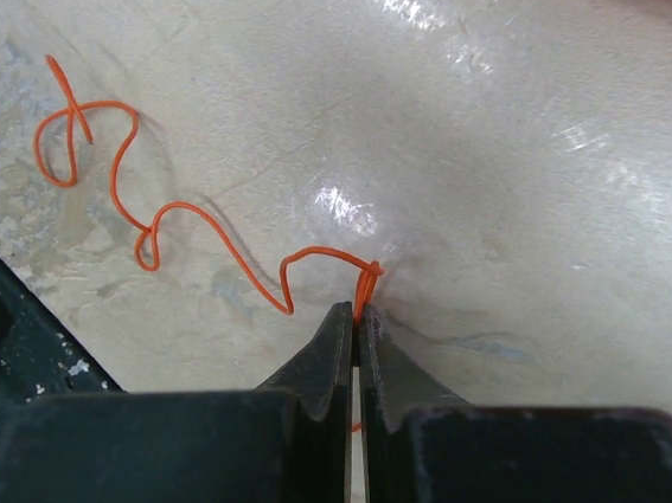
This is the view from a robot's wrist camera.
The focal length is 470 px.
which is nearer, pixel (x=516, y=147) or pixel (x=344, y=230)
pixel (x=516, y=147)
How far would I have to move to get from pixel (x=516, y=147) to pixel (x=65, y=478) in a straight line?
approx. 0.134 meters
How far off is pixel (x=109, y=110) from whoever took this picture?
approx. 0.186 meters
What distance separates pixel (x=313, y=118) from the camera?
approx. 0.157 meters
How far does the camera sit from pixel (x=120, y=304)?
approx. 0.195 meters
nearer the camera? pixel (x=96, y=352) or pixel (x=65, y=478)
pixel (x=65, y=478)
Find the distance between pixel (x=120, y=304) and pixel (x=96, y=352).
approx. 0.026 meters
